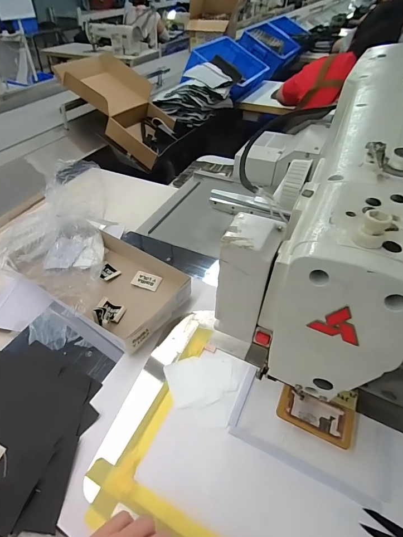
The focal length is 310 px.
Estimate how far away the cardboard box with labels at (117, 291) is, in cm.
54.4
